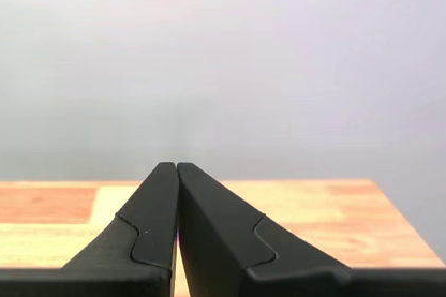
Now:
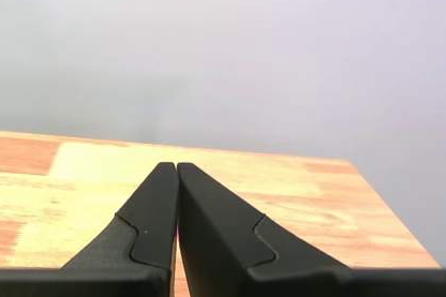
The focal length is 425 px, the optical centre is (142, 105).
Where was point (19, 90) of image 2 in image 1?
[54, 126]
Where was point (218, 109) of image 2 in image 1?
[245, 125]
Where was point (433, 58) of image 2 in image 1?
out of view
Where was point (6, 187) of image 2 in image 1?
[54, 238]
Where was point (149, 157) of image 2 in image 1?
hidden
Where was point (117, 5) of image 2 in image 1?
[137, 38]
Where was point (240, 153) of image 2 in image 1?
[265, 182]
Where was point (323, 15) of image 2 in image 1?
[339, 24]
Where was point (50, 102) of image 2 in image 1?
[84, 134]
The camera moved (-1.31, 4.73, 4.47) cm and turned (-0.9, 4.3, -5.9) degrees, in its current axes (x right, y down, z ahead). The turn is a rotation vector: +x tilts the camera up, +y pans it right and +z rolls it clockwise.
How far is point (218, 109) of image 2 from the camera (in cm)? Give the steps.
In image 1: (245, 125)
Lens distortion: small
Without the rotation = (245, 125) rotated by (0.9, -4.3, 5.9) degrees = (210, 127)
Shift in y = 127 - 109 = 18 px
Pixels from centre = 127 - 105 = 22 px
Depth = (focal length * move down - pixels from centre * move ahead) / shift = (425 * 4.73 - 22 * 4.47) / 18 = (2010.25 - 98.34) / 18 = 1911.91 / 18 = 106.2 cm
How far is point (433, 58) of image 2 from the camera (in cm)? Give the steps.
In image 1: out of view, so can't triangulate
Estimated depth ≈ 100.7 cm
